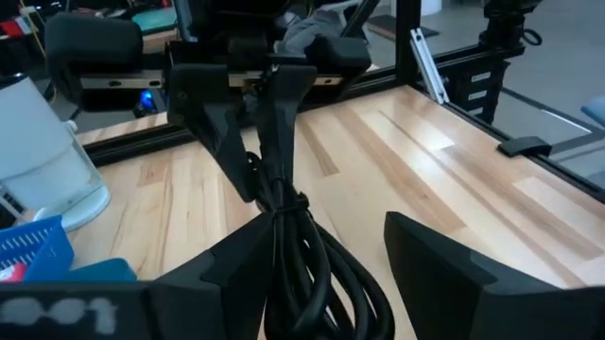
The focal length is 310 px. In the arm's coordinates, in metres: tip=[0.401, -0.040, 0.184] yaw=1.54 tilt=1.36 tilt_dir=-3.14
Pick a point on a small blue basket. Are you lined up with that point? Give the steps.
Small blue basket: at (51, 259)
Spot straight below the gripper: (334, 238)
Gap right in the image ≈ -0.313 m
Gap up in the image ≈ 0.145 m, after correcting for the viewing angle (in raw pixels, the point is below the landing spot)
Image right, in the arm's axes = (cos(yaw), sin(yaw)) = (cos(1.54), sin(1.54)) = (0.031, 1.000)
Image up, in the arm's axes = (-sin(yaw), cos(yaw)) = (-1.000, 0.031)
Move = gap right × image right + gap up × image up = -0.313 × (0.031, 1.000) + 0.145 × (-1.000, 0.031) = (-0.155, -0.309) m
Target = tip + move = (0.401, -0.040) + (-0.155, -0.309) = (0.246, -0.349) m
Distance to move = √((-0.155)² + (-0.309)²) = 0.346 m
Lined up (within 0.02 m)? 0.346 ≥ 0.02, so no
